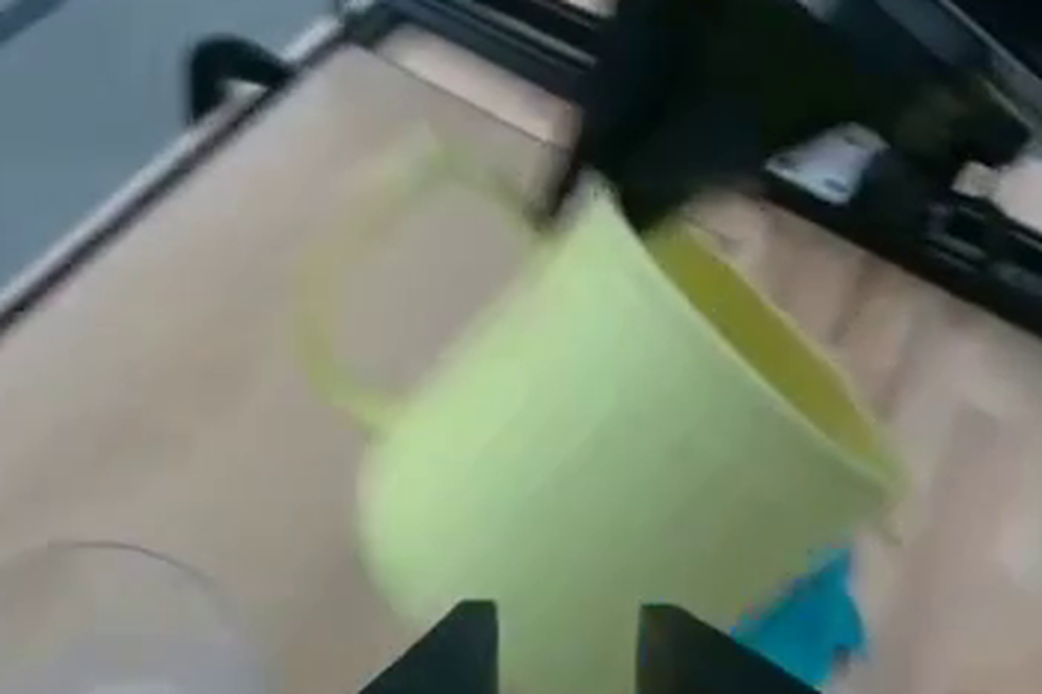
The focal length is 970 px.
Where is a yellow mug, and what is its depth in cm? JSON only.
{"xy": [630, 455], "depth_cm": 16.5}
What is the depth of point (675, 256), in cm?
20.3
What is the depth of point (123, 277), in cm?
38.6
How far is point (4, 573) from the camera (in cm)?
33.1
